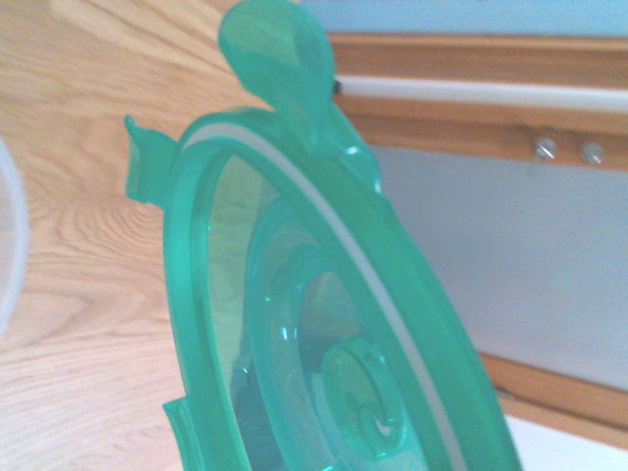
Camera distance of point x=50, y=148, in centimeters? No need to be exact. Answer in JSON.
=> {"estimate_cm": 40}
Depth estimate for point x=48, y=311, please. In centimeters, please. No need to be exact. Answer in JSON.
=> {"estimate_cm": 42}
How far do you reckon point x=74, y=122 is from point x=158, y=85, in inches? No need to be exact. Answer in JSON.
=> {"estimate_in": 3}
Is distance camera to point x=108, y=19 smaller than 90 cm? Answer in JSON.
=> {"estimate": true}
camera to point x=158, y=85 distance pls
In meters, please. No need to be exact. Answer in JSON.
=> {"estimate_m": 0.47}
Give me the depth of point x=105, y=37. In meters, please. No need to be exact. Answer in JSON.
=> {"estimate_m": 0.41}
